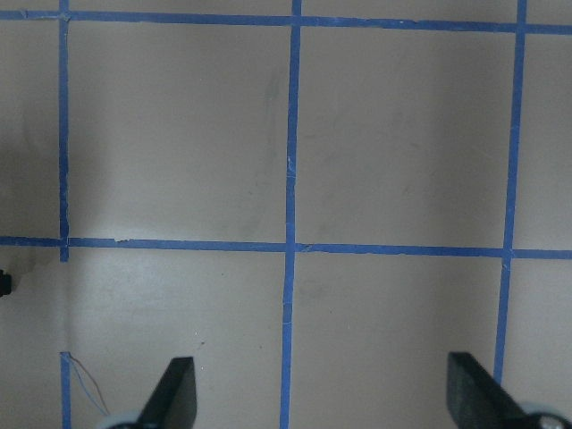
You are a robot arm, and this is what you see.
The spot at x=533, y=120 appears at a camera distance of 0.44 metres.
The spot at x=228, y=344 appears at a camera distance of 0.46 metres.
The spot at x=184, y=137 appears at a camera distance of 0.44 metres.
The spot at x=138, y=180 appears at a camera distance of 0.45 metres.
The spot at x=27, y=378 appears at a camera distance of 0.46 metres.
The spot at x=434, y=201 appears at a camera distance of 0.45 metres.
